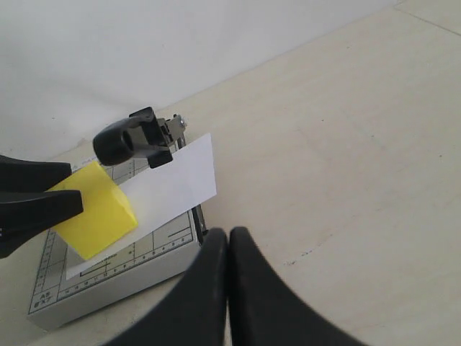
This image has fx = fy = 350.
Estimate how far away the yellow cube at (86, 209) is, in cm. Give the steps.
Physical size ≈ 8.0 cm
Edges: (66, 179), (111, 244)
Apparent size = √((111 − 66)² + (244 − 179)²) = 79 px
Depth = focal length × physical size / apparent size = 350 × 8.0 / 79 = 35.4 cm
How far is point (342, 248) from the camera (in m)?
0.308
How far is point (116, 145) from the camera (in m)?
0.187
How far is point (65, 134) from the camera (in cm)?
62.6
